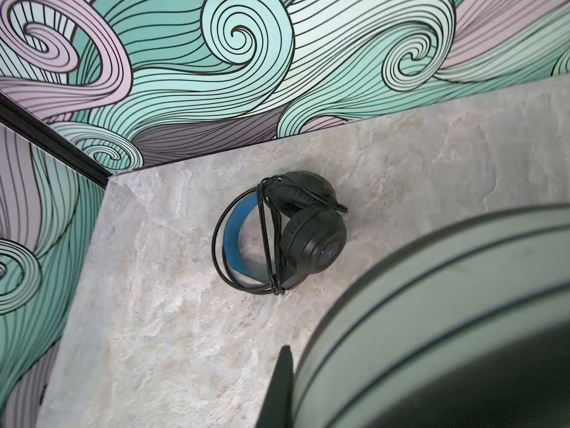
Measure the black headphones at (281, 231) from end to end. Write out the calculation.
Physical size ~ 23.9 cm
Endpoints: (218, 274), (335, 196)
Size in the image = sqrt((335 - 218)**2 + (274 - 196)**2) = 141 px
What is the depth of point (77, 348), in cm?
41.8
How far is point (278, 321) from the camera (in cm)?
37.0
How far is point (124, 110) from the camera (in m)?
0.471
